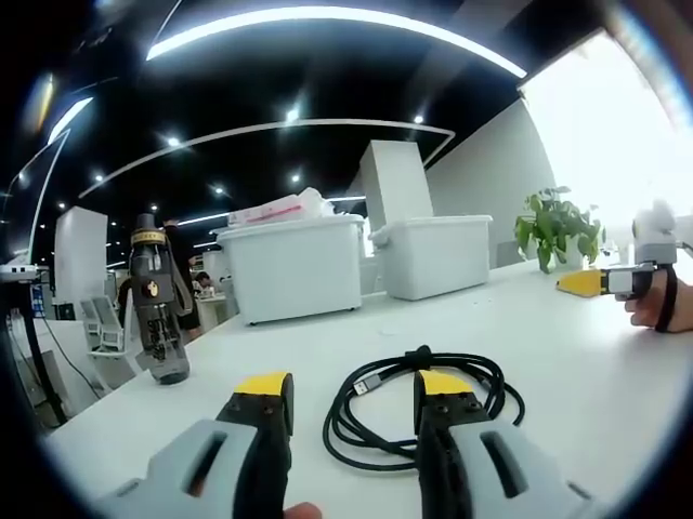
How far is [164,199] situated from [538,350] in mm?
5315

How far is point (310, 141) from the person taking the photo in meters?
3.084

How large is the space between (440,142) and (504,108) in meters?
1.369

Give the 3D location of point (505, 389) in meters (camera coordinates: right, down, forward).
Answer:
(0.131, 0.110, 0.144)

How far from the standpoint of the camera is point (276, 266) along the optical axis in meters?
0.596

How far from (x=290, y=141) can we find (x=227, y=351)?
3.380m

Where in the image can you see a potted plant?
(558, 228)

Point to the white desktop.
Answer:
[563, 358]

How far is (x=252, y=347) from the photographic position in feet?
1.275

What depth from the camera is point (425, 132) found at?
10.046 ft

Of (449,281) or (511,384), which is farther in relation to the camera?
(449,281)

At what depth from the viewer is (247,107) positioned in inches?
80.96

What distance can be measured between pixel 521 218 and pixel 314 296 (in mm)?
866

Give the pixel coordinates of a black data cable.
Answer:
[423, 358]

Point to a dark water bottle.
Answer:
(157,308)

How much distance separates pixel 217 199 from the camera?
3.999 meters

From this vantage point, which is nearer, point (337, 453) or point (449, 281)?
point (337, 453)

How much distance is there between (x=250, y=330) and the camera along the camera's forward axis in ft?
1.766

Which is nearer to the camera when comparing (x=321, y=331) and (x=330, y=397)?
(x=330, y=397)

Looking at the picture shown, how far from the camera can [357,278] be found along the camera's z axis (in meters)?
0.659

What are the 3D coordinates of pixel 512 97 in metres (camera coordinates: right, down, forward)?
(2.067, -2.166, 1.828)
